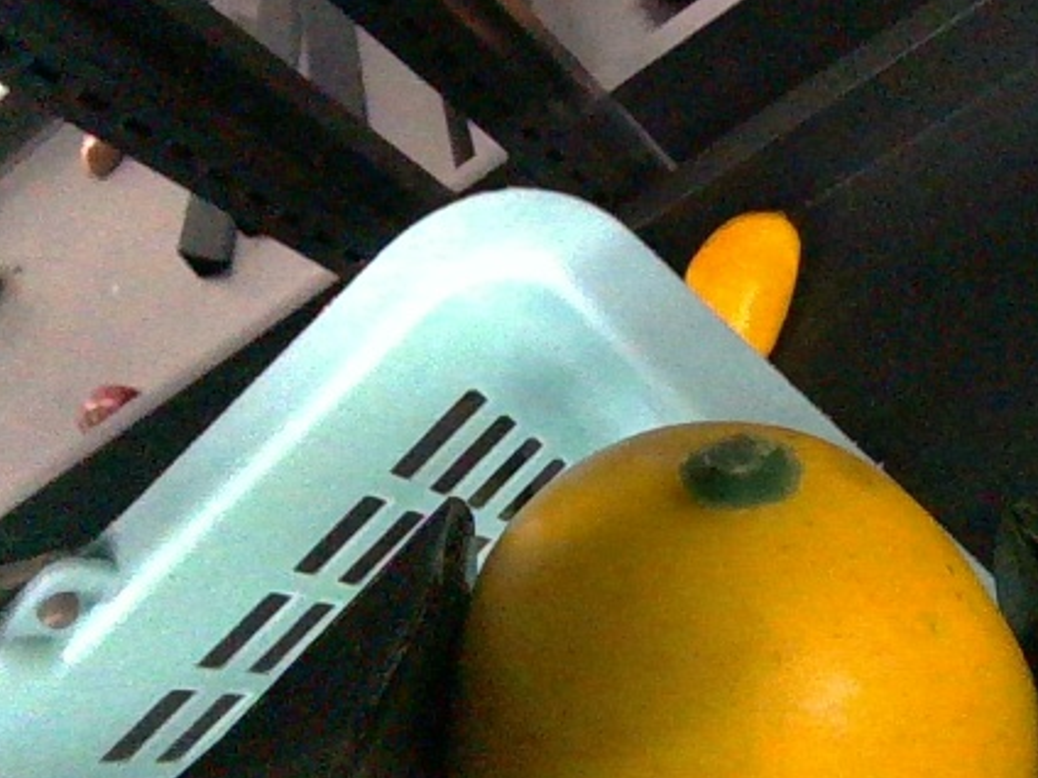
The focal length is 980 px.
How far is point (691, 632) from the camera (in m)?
0.072
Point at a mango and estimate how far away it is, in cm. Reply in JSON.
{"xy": [735, 703], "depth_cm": 6.9}
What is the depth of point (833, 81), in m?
0.582
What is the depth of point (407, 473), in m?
0.211
